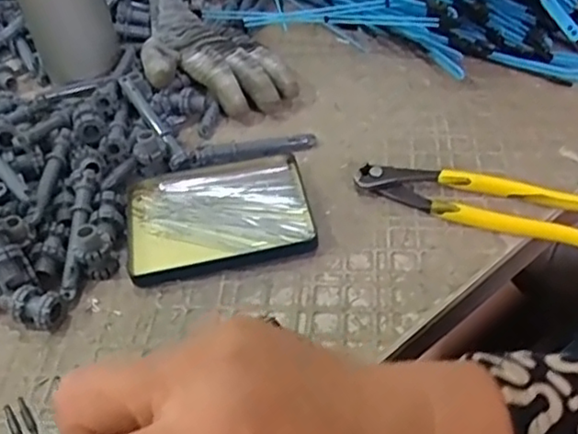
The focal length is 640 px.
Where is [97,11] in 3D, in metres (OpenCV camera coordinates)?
(-0.161, -0.173, 0.552)

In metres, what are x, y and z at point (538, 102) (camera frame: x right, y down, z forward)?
(0.214, -0.098, 0.541)

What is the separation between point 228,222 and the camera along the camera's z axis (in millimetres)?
463

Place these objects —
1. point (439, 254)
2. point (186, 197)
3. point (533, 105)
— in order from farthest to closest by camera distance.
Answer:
point (533, 105), point (186, 197), point (439, 254)

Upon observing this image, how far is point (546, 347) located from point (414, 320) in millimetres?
614

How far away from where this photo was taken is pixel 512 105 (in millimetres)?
544

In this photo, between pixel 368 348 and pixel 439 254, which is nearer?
pixel 368 348

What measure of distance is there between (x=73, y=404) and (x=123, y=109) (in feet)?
1.25

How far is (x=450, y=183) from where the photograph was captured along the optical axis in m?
0.47

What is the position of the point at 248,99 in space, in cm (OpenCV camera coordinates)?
(-3.4, -9.8, 54.3)

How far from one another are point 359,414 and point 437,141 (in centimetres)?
34.7

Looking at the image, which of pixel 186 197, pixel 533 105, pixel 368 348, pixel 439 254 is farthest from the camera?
pixel 533 105

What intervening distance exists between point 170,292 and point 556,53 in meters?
0.40

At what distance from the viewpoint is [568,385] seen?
23.3 cm

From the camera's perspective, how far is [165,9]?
2.010 ft

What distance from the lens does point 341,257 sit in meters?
0.44

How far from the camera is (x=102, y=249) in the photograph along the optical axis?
1.398 ft

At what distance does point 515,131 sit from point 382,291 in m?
0.20

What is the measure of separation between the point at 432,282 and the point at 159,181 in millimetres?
219

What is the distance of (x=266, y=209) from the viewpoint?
46.6 centimetres

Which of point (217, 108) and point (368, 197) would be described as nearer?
point (368, 197)

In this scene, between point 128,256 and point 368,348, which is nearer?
point 368,348

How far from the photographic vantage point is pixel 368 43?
0.61 m
